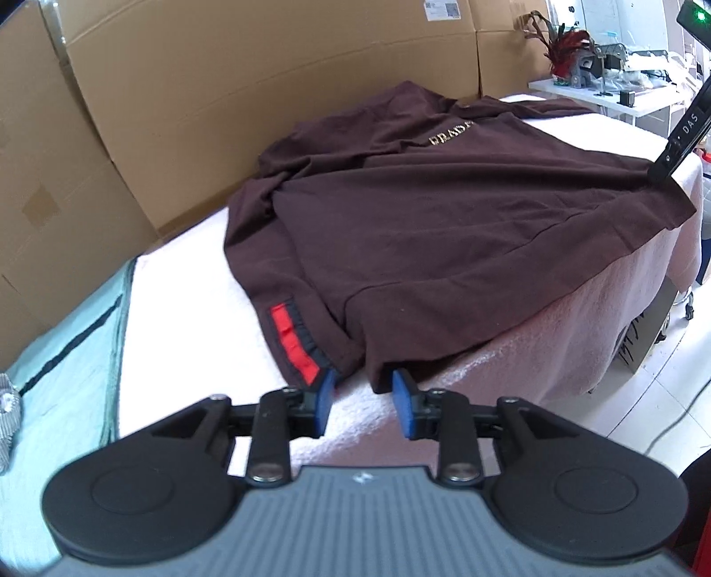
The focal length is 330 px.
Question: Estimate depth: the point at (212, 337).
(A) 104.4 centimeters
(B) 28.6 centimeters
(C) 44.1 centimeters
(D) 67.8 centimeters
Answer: B

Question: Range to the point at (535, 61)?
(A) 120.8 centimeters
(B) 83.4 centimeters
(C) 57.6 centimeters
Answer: C

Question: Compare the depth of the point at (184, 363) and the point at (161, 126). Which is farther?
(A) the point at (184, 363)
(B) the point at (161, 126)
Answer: B

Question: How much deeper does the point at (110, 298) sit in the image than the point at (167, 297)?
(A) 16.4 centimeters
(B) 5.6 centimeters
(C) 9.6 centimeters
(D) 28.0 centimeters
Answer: B

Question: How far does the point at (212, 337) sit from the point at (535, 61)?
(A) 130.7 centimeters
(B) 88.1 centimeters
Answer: B

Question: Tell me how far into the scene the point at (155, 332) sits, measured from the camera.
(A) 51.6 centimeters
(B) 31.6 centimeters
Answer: B

